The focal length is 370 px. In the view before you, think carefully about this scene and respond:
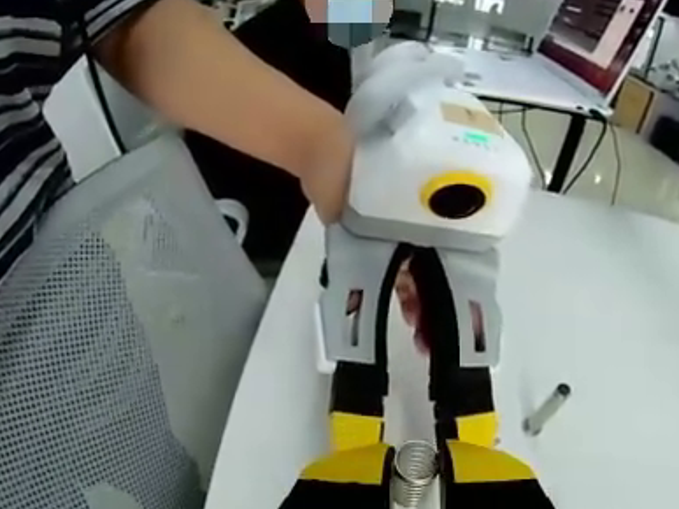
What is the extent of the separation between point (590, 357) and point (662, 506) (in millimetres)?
163

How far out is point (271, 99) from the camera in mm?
217

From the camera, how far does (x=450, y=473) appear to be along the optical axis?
0.083 m

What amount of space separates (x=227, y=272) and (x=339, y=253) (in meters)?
0.173

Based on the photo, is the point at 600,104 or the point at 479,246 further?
the point at 600,104

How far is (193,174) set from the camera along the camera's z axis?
0.917ft

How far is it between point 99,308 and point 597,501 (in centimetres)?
36.8

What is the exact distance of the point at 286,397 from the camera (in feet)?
0.872

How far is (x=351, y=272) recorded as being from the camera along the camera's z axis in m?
0.166

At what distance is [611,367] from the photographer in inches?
10.55

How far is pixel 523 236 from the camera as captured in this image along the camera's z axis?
42.7 cm

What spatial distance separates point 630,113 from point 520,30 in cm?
182.9

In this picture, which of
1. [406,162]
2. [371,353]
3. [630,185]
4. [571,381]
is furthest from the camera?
[630,185]

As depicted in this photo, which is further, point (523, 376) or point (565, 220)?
point (565, 220)

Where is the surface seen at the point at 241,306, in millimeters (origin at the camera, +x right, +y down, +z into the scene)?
(-89, 44, 323)

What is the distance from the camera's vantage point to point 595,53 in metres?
0.458

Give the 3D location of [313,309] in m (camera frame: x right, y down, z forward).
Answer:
(-0.024, 0.050, 0.335)

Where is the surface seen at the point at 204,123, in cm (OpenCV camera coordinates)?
(-9.4, -8.9, 23.1)

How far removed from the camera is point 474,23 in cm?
405.7

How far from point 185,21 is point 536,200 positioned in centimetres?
50.7

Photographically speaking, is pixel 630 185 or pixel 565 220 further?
pixel 630 185

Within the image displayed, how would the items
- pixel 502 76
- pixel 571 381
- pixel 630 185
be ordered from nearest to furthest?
1. pixel 571 381
2. pixel 502 76
3. pixel 630 185

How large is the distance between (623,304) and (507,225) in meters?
0.314
